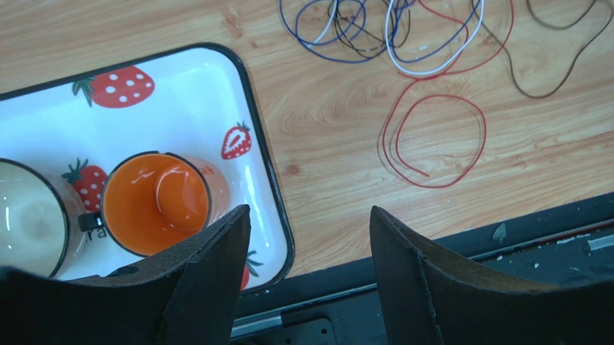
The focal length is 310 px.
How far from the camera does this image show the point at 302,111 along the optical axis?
340 mm

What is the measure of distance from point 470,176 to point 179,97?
33.3cm

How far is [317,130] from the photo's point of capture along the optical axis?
1.121 feet

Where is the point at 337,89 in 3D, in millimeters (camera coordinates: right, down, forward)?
(29, -95, 341)

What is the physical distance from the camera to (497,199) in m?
0.351

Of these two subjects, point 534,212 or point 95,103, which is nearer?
point 95,103

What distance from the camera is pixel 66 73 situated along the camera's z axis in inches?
13.00

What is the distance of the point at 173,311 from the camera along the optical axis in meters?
0.065

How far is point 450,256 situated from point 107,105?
367 mm

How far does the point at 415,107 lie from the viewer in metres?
0.345

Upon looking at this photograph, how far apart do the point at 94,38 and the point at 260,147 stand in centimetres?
21.5

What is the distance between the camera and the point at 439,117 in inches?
13.62

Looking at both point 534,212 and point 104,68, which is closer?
point 104,68

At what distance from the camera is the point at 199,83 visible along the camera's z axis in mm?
330

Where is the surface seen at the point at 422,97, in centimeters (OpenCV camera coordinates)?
(12.4, -8.6, 34.5)

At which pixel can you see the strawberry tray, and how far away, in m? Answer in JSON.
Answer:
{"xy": [268, 173], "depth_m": 0.329}

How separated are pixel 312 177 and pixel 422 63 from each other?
175 millimetres
